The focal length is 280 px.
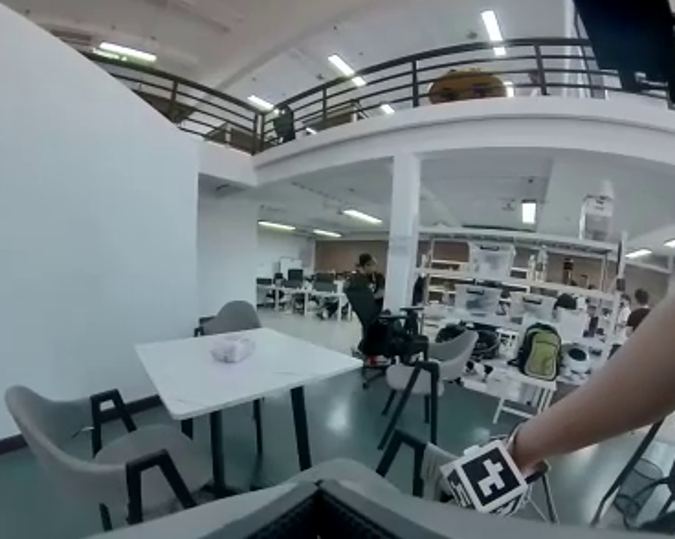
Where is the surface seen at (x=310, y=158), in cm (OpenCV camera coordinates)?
(-33.4, -150.0, 375.1)

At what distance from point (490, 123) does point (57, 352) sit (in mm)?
3900

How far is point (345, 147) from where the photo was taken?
11.253 feet

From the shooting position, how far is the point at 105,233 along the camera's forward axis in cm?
146.1

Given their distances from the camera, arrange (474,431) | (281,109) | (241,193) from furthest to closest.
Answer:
1. (241,193)
2. (281,109)
3. (474,431)

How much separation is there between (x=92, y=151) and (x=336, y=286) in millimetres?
4238

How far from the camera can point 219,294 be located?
15.884 feet

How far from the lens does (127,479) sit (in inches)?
16.07

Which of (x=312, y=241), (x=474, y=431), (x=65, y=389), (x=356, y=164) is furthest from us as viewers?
(x=312, y=241)

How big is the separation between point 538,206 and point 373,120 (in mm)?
2787

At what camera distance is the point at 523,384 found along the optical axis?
8.057ft

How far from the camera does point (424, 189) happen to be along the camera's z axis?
450.7 centimetres

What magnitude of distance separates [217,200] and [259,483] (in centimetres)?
479.1

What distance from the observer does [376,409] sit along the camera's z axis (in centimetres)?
201.5

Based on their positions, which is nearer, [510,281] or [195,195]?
[195,195]

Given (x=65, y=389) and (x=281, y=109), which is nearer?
(x=65, y=389)

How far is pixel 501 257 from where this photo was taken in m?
2.577

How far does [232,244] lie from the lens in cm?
504.8

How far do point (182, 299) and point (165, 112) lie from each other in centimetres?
310.2

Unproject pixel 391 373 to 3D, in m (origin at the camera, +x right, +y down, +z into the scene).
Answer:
(0.363, 0.658, 1.696)

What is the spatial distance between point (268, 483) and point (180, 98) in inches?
191.91

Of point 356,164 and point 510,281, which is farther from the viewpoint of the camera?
point 356,164

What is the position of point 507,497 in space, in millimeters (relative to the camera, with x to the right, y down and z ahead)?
(185, 220, 200)
